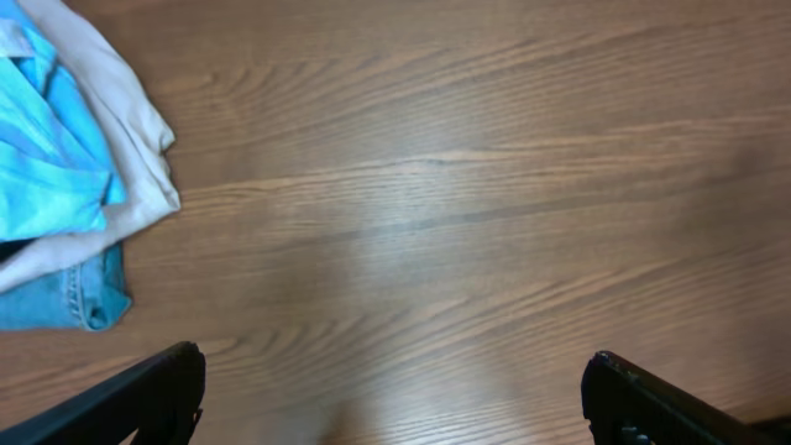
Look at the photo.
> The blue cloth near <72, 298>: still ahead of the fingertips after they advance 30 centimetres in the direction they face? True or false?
False.
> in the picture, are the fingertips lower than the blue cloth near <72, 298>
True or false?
True.
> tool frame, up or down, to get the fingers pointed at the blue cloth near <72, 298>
It's down in the gripper's frame.
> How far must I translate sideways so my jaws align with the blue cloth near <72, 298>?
30.1 centimetres to the left or so.
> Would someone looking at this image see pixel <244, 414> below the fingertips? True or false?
True.
